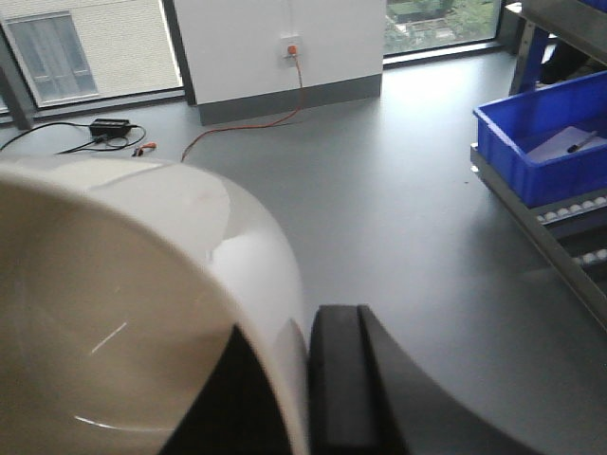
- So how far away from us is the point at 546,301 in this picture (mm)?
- about 1326 mm
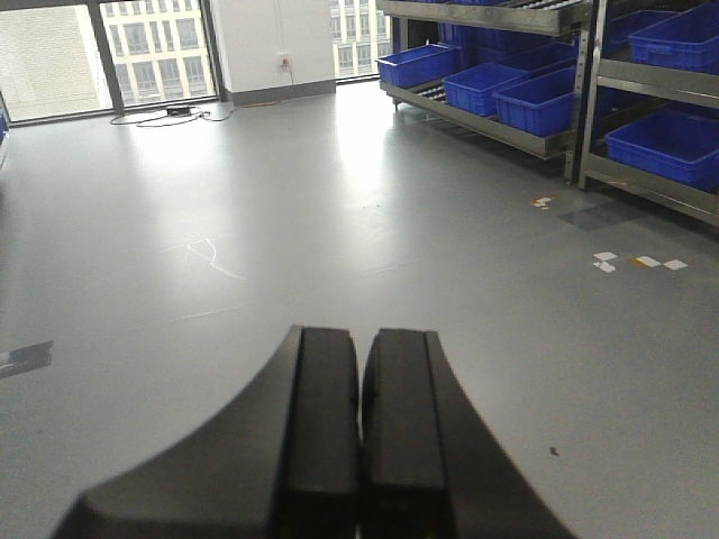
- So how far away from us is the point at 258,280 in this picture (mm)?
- about 1927 mm
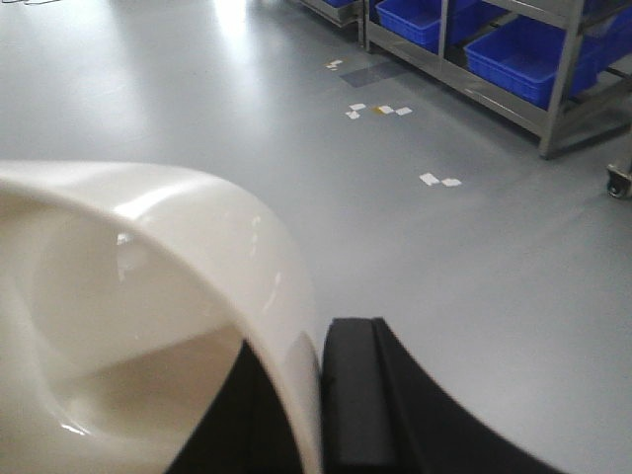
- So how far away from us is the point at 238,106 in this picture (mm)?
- about 2281 mm
